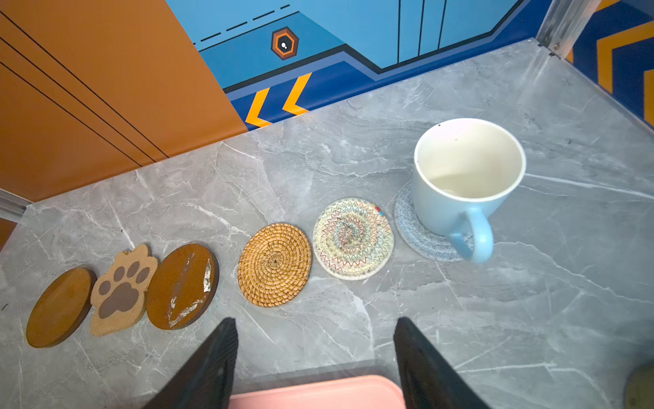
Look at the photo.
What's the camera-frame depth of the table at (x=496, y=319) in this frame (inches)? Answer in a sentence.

From where the picture was taken, the table at (x=496, y=319) is about 8.9 inches away.

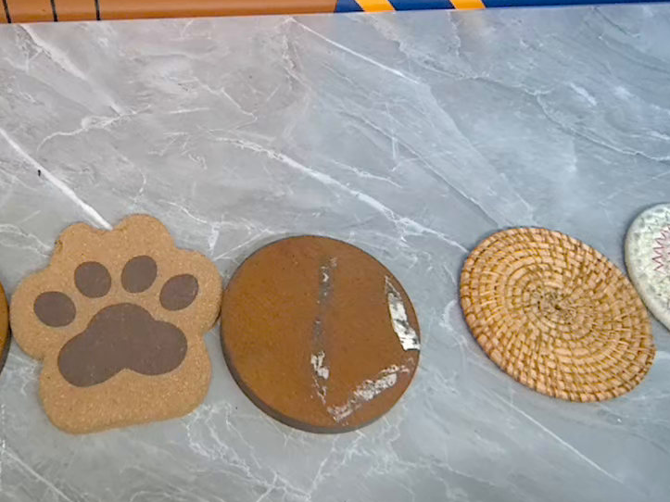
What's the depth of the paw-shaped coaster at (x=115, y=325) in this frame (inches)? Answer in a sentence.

From where the picture was taken, the paw-shaped coaster at (x=115, y=325) is about 12.8 inches away.

